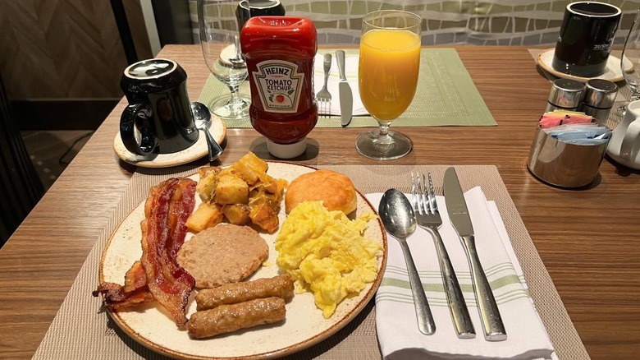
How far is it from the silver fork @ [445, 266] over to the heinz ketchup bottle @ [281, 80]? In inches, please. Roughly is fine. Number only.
11
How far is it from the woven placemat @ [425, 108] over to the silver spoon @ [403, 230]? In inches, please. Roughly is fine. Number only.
12
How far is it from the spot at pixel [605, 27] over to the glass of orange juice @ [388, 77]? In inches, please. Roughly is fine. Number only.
14
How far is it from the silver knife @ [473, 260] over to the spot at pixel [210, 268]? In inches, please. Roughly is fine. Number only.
10
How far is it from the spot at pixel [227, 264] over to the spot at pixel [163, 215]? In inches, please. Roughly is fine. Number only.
4
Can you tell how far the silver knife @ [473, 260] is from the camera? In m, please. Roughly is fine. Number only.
0.62
